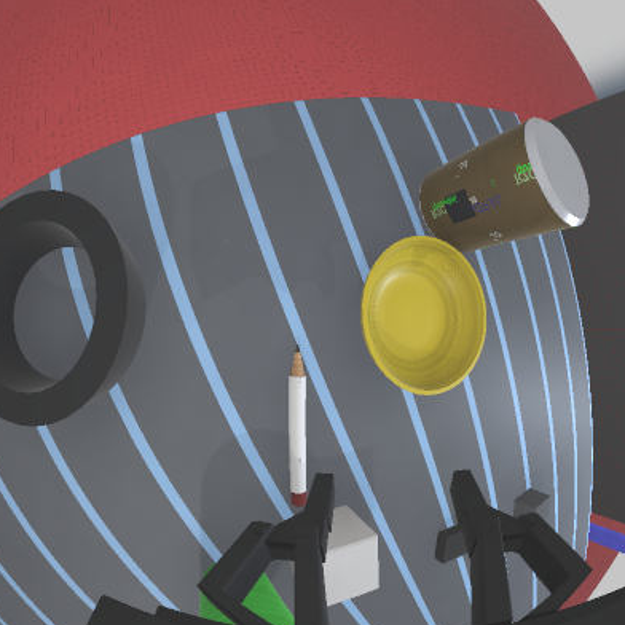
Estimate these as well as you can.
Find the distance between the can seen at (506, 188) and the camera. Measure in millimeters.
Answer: It's roughly 160 mm from the lens.
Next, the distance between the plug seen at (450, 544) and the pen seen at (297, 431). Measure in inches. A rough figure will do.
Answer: It comes to 7 in.
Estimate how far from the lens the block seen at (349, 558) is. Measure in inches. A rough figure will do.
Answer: It's about 6 in away.
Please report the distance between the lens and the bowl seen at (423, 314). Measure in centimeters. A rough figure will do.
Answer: Around 23 cm.
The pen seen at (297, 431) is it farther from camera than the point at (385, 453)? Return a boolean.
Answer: false
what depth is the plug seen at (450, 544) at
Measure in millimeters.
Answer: About 213 mm from the camera.
